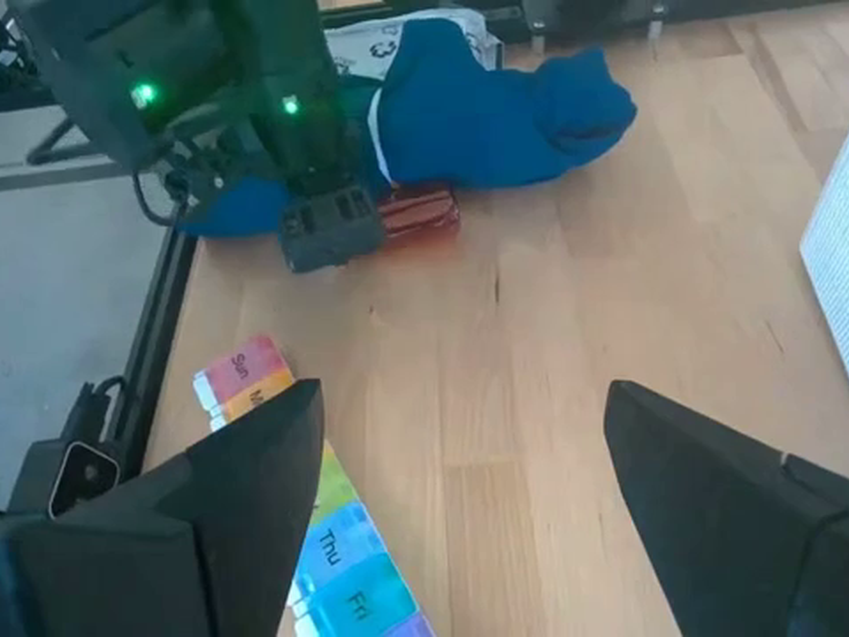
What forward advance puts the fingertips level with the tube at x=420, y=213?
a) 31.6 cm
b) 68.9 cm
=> a
